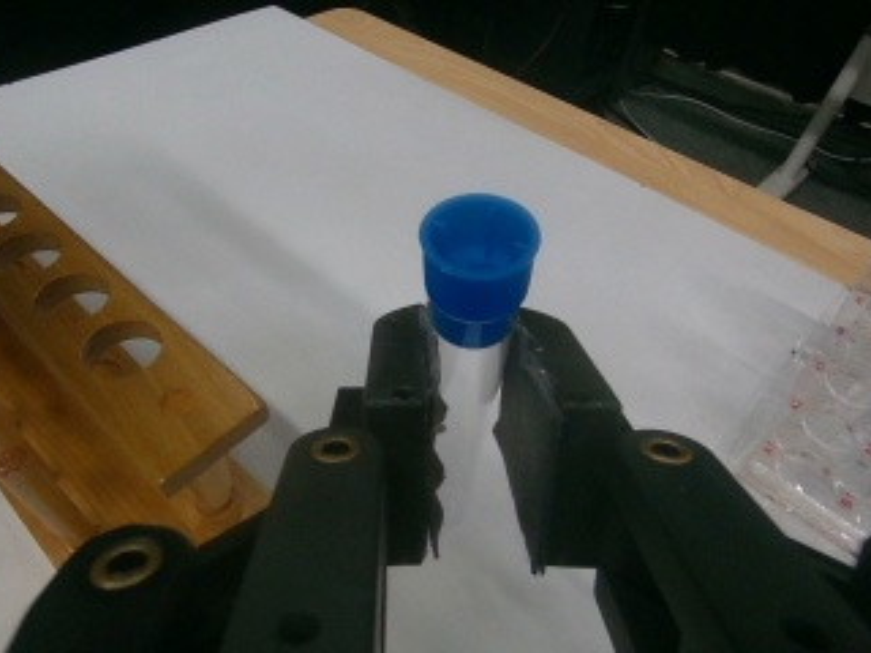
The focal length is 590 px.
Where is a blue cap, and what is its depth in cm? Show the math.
Pixel: (477, 229)
Edges: (425, 270), (529, 270)
Size in pixels = 529 - 425 = 104 px
Actual size ≈ 1.2 cm
Depth = focal length * actual size / size in pixels = 590 * 1.2 / 104 = 6.8 cm
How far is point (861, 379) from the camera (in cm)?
20.0
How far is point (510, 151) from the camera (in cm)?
42.5
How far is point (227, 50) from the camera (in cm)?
50.3
